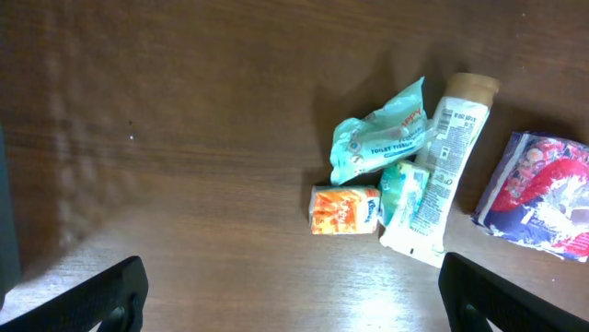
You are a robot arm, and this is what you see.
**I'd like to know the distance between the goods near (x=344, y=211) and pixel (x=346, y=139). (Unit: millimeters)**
85 mm or so.

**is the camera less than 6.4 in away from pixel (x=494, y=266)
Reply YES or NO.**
NO.

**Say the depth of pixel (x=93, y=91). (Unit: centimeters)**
It's 29.6 cm away.

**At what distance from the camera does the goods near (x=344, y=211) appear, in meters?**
Roughly 0.328 m from the viewpoint.

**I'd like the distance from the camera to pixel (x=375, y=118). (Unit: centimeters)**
Estimated at 31.7 cm.

